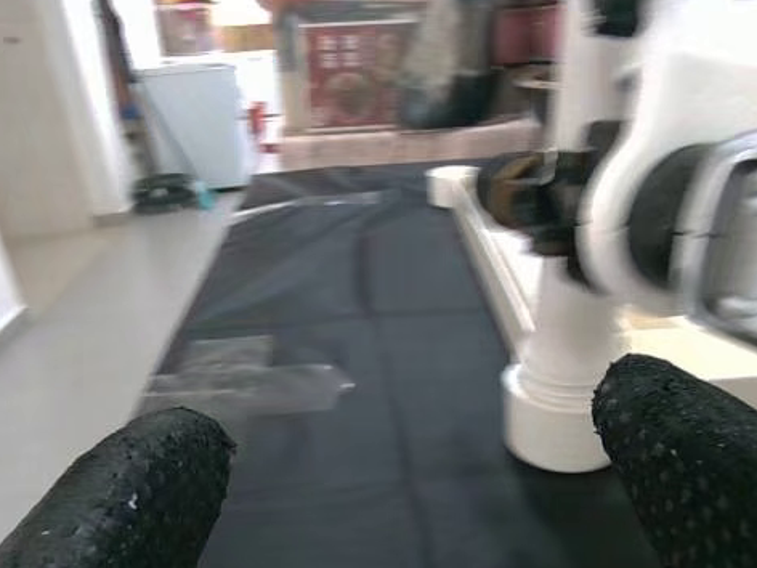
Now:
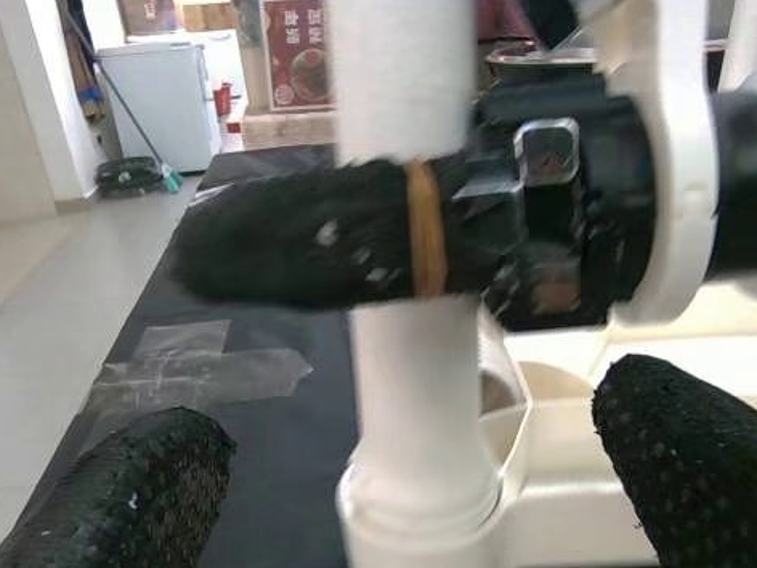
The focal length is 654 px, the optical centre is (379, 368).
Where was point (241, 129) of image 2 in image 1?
[278, 149]
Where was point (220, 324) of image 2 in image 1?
[262, 339]
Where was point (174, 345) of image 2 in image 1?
[218, 359]
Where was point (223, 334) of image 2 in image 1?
[266, 349]
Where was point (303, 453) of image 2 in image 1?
[344, 464]
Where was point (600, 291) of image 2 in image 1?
moved
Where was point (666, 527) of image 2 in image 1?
on the gripper
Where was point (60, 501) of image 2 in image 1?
on the gripper
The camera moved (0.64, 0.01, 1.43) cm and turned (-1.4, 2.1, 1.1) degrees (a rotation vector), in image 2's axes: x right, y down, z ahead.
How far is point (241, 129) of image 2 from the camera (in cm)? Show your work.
Same point in image 1: (278, 149)
Lens distortion: small
With the camera's turn undone = (278, 149) rotated by (1.4, -2.1, -1.1) degrees = (248, 132)
Parallax in x = 248 − 241 = 7 px, too small to triangulate
Depth ≈ 108.1 cm
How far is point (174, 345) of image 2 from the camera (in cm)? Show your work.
Same point in image 1: (218, 359)
Lens distortion: small
With the camera's turn undone = (218, 359) rotated by (1.4, -2.1, -1.1) degrees = (192, 346)
Parallax in x = 192 − 174 = 18 px
Pixels from centre = 192 − 379 = -187 px
Depth = (focal length × move right − pixels from centre × move ahead) / parallax = (654 × 0.64 − (-187) × 1.43) / 18 = (418.56 − (-267.41)) / 18 = 685.97 / 18 = 38.1 cm
